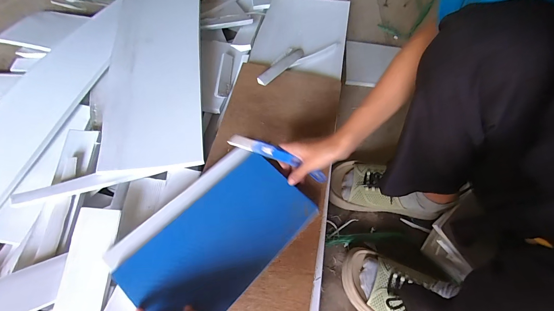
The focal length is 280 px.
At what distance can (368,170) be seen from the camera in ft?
1.818

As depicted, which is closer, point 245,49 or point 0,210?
point 0,210

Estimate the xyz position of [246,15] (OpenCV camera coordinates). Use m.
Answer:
(-0.085, -0.386, 0.770)

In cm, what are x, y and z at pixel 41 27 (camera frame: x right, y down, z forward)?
(-61.2, -33.3, 72.4)

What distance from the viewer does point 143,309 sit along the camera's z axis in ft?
1.234

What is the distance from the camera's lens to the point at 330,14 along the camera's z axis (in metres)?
0.752

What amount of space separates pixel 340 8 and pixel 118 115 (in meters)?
0.628

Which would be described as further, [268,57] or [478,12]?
[268,57]

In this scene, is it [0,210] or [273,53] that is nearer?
[0,210]

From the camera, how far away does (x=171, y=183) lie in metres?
0.504

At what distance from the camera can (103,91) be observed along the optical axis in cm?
59.0

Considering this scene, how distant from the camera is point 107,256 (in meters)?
0.413

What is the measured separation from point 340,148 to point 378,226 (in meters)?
0.241

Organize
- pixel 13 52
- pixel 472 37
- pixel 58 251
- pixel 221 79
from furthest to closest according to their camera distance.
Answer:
pixel 13 52 → pixel 221 79 → pixel 58 251 → pixel 472 37

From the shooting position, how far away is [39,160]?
53.5 centimetres

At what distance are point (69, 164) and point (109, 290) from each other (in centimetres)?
23.6

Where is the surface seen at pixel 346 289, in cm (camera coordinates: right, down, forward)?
(12.3, 23.6, 48.9)

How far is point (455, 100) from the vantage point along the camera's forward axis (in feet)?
0.847

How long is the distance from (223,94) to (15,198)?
394mm

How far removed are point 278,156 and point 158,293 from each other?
0.873 feet

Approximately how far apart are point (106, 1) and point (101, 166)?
0.604 m

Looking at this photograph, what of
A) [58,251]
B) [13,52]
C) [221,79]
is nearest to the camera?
[58,251]

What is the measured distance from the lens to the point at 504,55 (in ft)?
0.719
